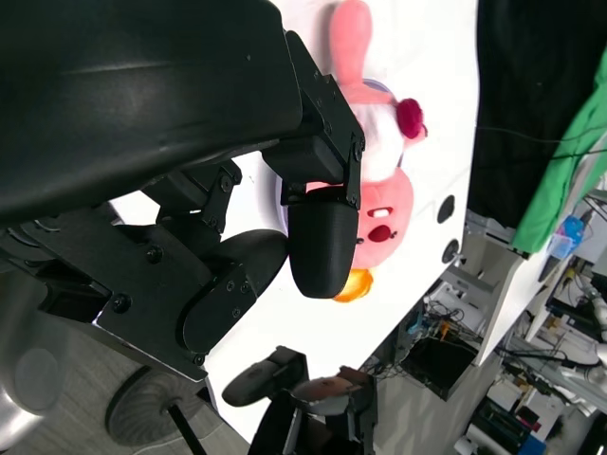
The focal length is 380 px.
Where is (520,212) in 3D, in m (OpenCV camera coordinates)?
(0.551, -0.039, 0.974)

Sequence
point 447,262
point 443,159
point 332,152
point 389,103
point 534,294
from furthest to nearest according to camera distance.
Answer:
1. point 534,294
2. point 447,262
3. point 443,159
4. point 389,103
5. point 332,152

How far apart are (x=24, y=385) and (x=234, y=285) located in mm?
334

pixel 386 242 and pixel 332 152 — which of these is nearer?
pixel 332 152

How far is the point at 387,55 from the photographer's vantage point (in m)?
0.41

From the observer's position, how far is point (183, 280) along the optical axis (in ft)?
0.31

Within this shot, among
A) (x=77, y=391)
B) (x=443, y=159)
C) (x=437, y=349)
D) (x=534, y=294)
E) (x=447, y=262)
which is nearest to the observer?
(x=443, y=159)

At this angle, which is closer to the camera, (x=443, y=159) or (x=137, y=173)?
(x=137, y=173)

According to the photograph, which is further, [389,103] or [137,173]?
[389,103]

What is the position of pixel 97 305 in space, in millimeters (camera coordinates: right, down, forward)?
(-44, 16, 77)

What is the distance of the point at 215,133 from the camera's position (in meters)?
0.07

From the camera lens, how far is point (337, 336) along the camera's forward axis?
611 millimetres

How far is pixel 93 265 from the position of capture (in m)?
0.08

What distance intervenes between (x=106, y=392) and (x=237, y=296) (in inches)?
55.09

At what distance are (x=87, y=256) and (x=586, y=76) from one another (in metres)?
0.91

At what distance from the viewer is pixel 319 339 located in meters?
0.57

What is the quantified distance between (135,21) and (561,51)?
88.1 cm

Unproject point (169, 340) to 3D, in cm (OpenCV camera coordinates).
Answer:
(-3.4, 2.7, 9.0)

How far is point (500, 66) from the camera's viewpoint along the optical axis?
0.80 m

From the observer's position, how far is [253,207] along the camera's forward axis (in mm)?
366

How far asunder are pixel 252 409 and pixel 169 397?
3.498 feet

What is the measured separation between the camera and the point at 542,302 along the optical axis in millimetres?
2884

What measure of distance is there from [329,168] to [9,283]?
1.470ft
